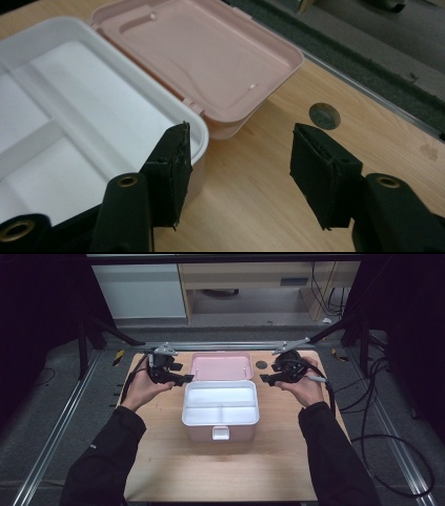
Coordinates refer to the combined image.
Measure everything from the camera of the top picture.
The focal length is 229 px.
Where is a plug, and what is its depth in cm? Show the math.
Position in the image: (323, 115)
Opposite edges: (309, 116), (339, 116)
Size in pixels = 339 - 309 = 30 px
Actual size: about 4.6 cm
Distance from the camera = focal length * actual size / size in pixels = 229 * 4.6 / 30 = 35.1 cm
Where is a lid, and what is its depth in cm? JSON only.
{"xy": [199, 52], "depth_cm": 27.9}
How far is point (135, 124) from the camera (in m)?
0.209
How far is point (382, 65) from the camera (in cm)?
122.8
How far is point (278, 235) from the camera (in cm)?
26.4
